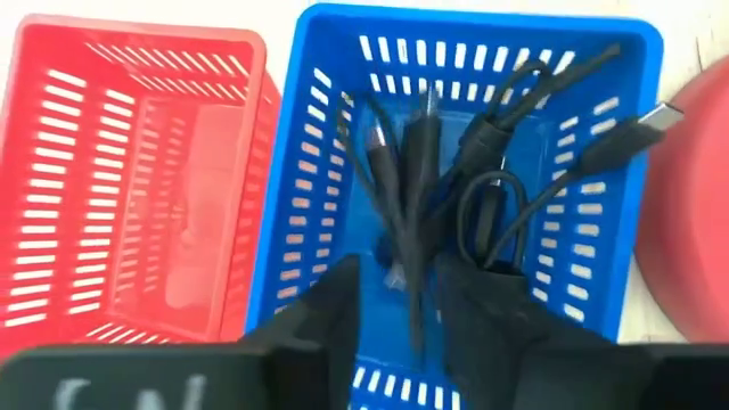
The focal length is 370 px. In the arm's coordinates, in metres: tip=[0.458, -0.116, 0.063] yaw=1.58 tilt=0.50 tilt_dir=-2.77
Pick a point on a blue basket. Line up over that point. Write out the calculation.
Blue basket: pixel (622, 228)
Where the gripper would land: (409, 268)
Offset right in the image ~ 0.063 m
Offset up in the image ~ 0.012 m
Image right, in the arm's axes = (cos(yaw), sin(yaw)) = (cos(1.58), sin(1.58)) = (-0.009, 1.000)
Image up, in the arm's axes = (-sin(yaw), cos(yaw)) = (-1.000, -0.009)
Move = offset right * image right + offset up * image up = 0.063 * (-0.009, 1.000) + 0.012 * (-1.000, -0.009) = (-0.013, 0.063) m
New position = tip + move = (0.458, -0.116) + (-0.013, 0.063) = (0.445, -0.053) m
Length of the move = sqrt((-0.013)**2 + 0.063**2) = 0.064 m
Lined up before the move (within 0.02 m)? 0.064 >= 0.02, so no
